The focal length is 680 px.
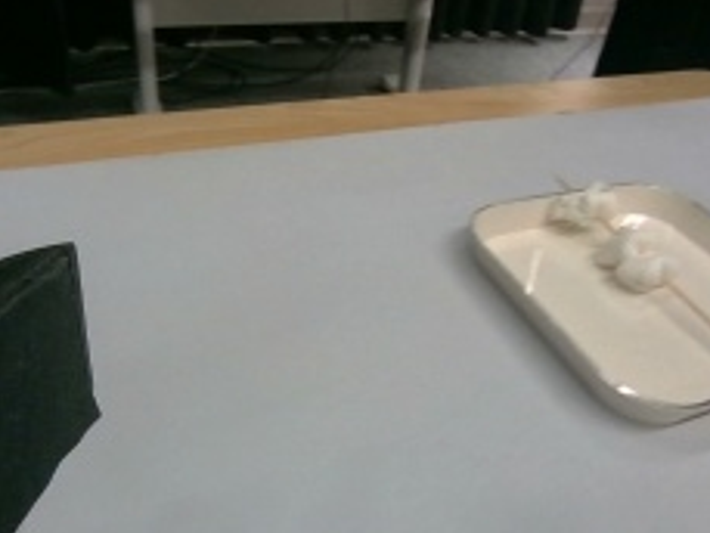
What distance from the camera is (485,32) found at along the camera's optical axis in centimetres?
237.6

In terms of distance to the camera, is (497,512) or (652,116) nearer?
(497,512)

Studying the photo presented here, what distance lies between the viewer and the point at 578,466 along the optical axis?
0.26 meters

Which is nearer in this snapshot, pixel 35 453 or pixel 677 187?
pixel 35 453

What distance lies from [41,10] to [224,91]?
21.22 inches

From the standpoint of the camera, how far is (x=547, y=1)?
236.9cm

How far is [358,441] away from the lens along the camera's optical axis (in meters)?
0.26

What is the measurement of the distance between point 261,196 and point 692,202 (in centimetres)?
25.0

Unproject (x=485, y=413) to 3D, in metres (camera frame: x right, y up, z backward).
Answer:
(0.052, -0.059, -0.274)

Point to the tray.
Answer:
[565,317]

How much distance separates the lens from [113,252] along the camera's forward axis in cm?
33.2

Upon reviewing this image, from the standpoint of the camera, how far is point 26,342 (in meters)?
0.07

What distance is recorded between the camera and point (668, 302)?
1.124 ft

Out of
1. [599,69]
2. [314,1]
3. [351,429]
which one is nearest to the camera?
[351,429]

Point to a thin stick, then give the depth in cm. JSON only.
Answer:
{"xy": [702, 314], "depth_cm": 33.4}

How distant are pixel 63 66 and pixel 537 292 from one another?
4.881 feet

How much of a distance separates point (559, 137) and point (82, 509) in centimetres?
39.3

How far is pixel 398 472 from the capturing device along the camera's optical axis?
0.25 meters

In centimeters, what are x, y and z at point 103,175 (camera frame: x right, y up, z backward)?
(-14.5, 5.3, -38.7)
